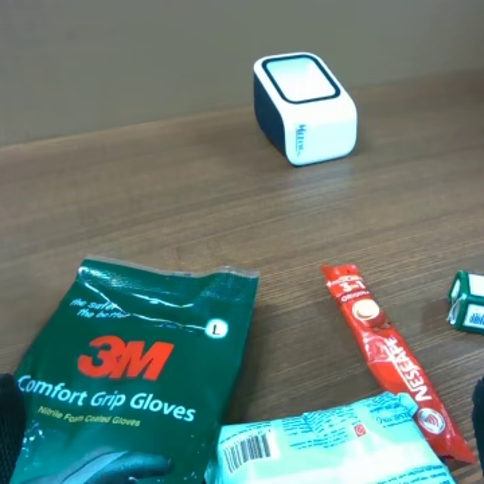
(1) If the green packet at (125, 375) were slid to the small white box at (305, 108), which way would it move in the image, down or up?
Solution: up
(2) State which way the green packet must move sideways for it to be horizontally centred in the photo.
Solution: right
(3) I'm trying to figure out the layout here. Is the small white box at (305, 108) on the left or the right of the green packet in the photo?
Solution: right
